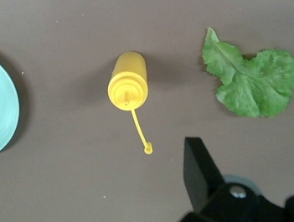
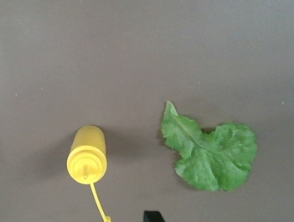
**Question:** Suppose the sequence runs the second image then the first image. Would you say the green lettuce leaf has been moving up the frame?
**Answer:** yes

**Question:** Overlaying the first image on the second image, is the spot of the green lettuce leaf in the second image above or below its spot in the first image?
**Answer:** below

